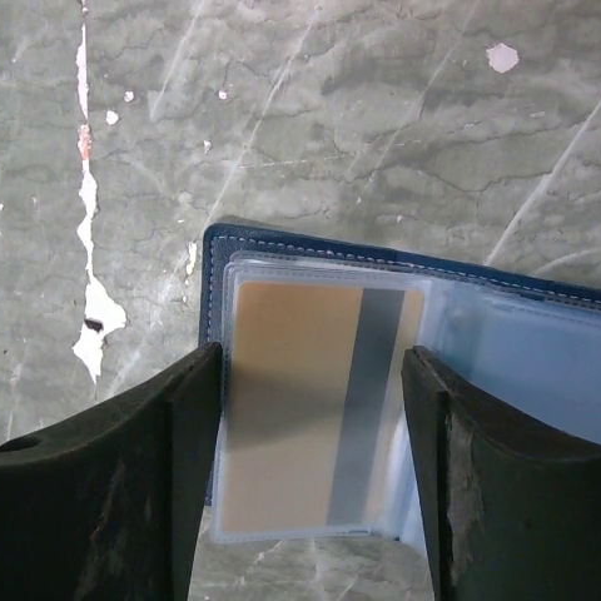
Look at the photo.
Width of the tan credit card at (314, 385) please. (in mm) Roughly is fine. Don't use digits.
Fifty-four millimetres
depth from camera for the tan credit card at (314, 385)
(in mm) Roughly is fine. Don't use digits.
One hundred forty-nine millimetres
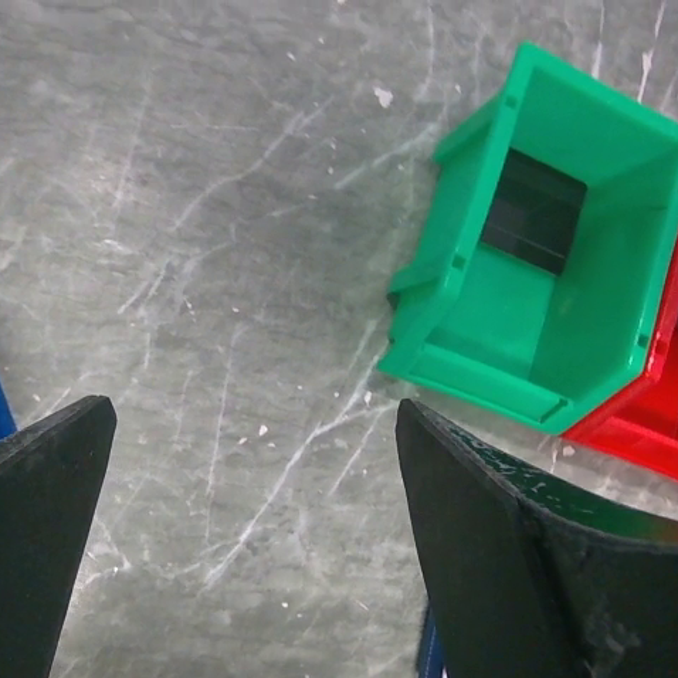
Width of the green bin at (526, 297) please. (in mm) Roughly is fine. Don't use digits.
One hundred thirty millimetres
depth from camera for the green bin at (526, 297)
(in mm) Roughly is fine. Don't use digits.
Three hundred sixty-three millimetres
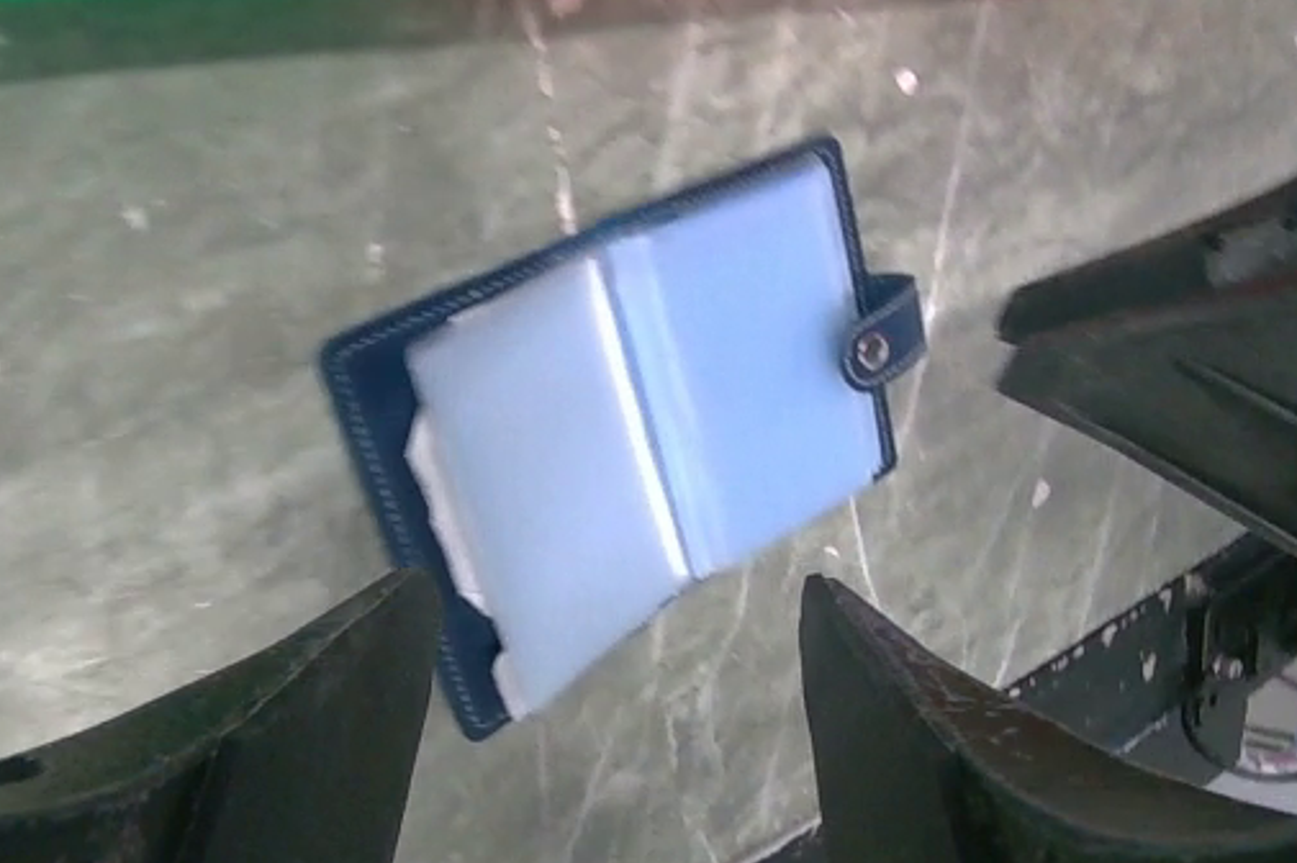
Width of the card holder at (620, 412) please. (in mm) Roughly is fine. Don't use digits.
Ninety-seven millimetres
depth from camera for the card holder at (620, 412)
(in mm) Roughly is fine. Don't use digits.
Two hundred fifty-six millimetres
